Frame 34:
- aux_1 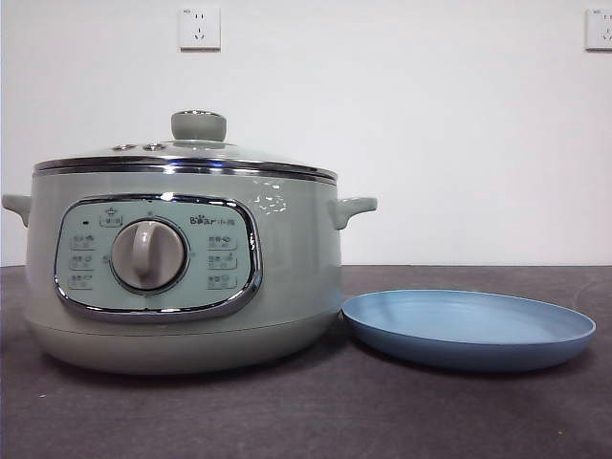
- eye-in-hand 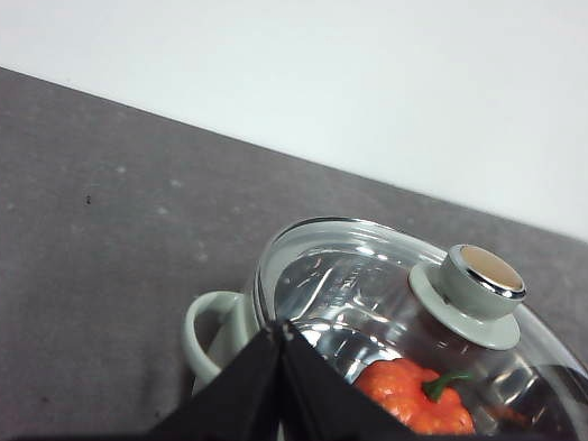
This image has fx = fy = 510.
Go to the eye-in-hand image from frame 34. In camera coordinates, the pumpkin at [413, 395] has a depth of 31.5cm.
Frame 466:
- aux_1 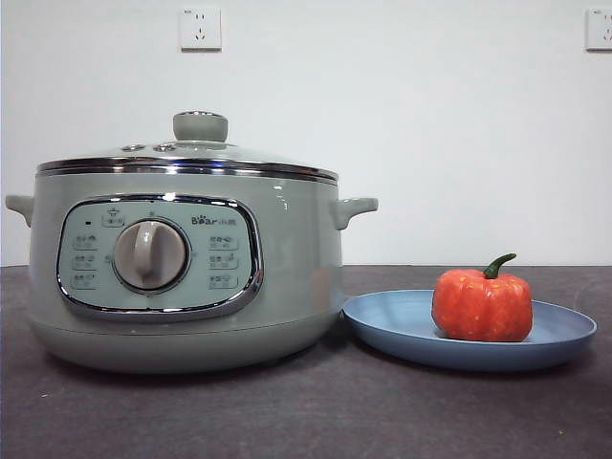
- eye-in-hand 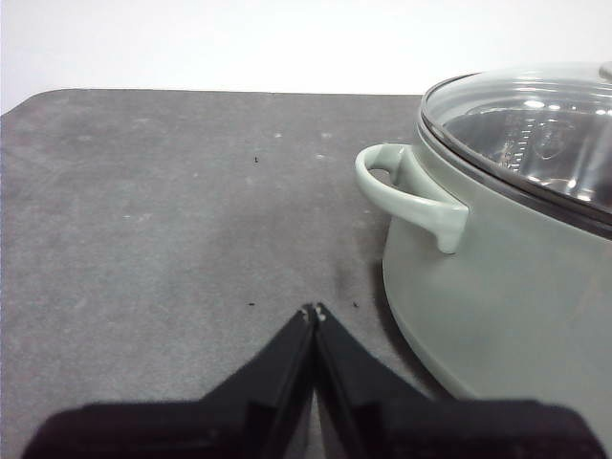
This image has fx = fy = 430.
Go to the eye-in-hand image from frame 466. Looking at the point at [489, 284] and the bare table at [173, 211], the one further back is the bare table at [173, 211].
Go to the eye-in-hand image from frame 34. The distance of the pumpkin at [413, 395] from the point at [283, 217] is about 38.0cm.
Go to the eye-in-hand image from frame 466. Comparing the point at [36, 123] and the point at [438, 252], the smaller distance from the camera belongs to the point at [438, 252].
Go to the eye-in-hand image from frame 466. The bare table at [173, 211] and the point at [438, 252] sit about 28.0cm from each other.
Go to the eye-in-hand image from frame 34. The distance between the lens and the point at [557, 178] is 102.0cm.
